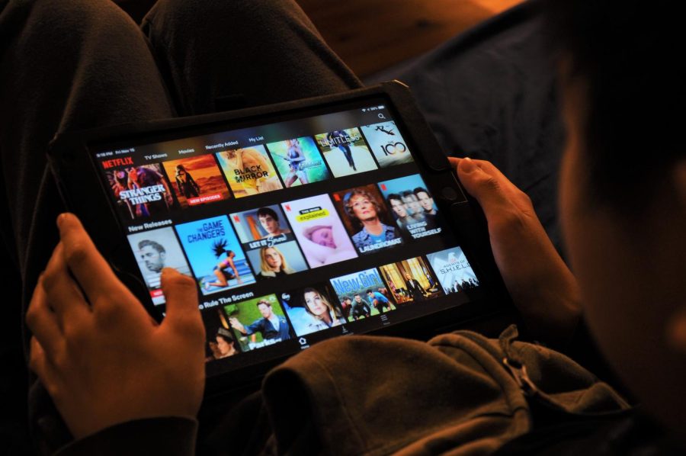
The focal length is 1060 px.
the surface at (576, 38) distance from the tablet at (286, 223):
25 centimetres
the surface at (222, 278) distance from the surface at (606, 129):
26 centimetres
the tablet at (286, 223) depth estimate:
67 centimetres
